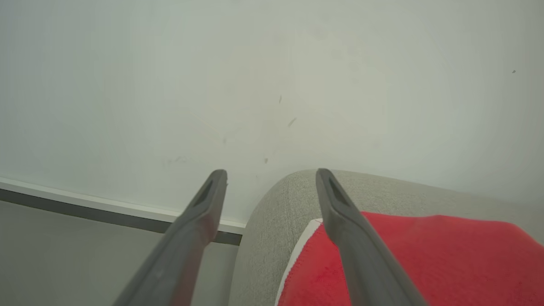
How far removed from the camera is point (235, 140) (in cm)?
45.8

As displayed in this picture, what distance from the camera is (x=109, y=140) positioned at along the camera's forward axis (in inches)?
18.25

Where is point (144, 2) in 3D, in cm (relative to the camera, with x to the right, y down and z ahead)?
(-19.7, -23.4, 37.0)

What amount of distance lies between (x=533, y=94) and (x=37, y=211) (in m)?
1.049

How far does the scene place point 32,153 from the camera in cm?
48.0

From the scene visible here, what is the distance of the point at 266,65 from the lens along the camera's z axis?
402 millimetres

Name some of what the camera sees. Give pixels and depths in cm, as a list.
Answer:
- dark baseboard (78, 210): 52.6 cm
- grey seat (265, 226): 23.6 cm

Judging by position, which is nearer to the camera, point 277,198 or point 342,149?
point 277,198

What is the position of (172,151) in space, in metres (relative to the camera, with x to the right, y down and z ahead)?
(-0.200, -0.002, 0.470)

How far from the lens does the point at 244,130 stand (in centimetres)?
44.9

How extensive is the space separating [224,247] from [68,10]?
527 millimetres

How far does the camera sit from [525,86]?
0.390 m

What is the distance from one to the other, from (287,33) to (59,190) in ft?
1.932

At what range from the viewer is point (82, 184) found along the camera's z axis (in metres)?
0.506

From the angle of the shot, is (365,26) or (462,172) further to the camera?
(462,172)

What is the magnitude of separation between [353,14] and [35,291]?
70.2cm

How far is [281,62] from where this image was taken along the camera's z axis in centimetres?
39.9

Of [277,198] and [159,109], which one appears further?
[159,109]
